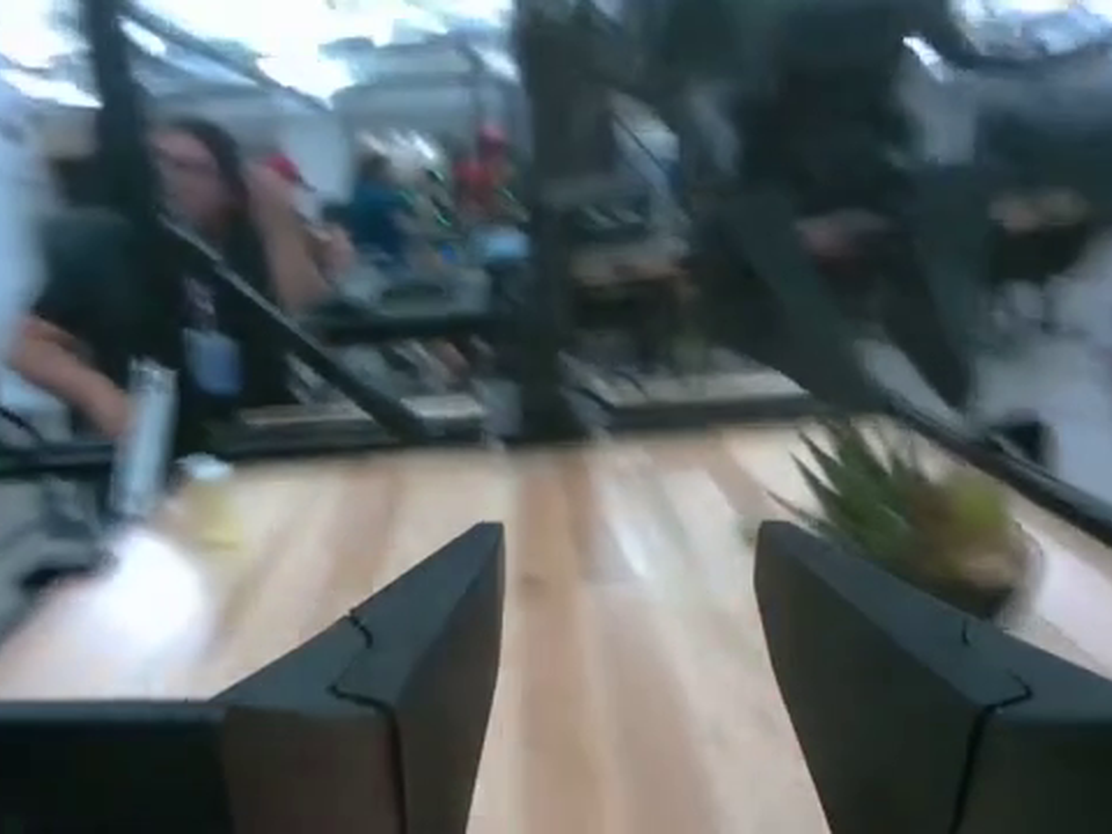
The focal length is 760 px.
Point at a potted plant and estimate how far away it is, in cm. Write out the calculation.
Pixel: (920, 520)
Edge pixels: (807, 455), (1032, 574)
Apparent size = √((1032 − 807)² + (574 − 455)²) = 255 px
Physical size ≈ 13.0 cm
Depth = focal length × physical size / apparent size = 760 × 13.0 / 255 = 38.7 cm
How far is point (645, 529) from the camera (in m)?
0.589
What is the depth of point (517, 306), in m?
0.743
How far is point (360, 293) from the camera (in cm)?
140.6
